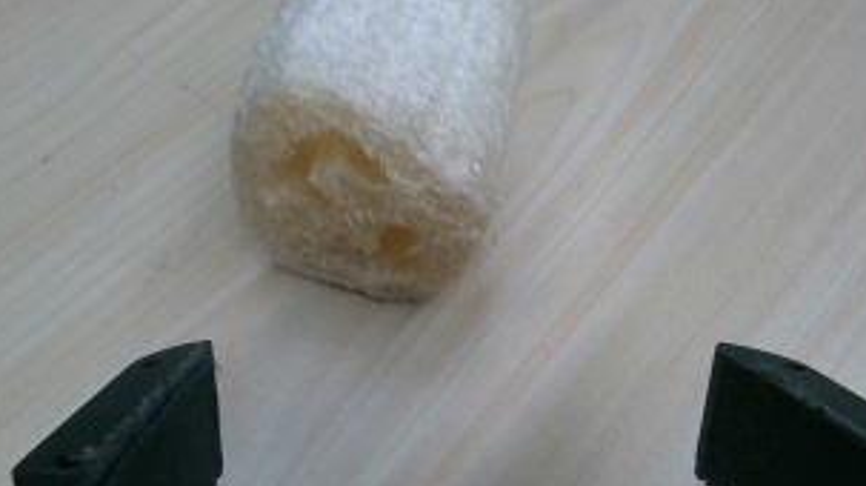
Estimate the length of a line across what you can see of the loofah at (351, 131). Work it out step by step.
Real span ≈ 5.5 cm
Opposite edges: (235, 113), (500, 154)
Span in the image = √((500 - 235)² + (154 - 113)²) = 268 px
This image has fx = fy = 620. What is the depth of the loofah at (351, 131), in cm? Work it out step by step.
Distance = focal length × real span / span in the image = 620 × 5.5 / 268 = 12.7 cm
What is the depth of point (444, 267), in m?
0.143
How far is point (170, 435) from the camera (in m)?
0.079
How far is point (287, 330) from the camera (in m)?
0.163
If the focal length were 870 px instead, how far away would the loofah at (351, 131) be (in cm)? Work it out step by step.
Distance = focal length × real span / span in the image = 870 × 5.5 / 268 = 17.9 cm
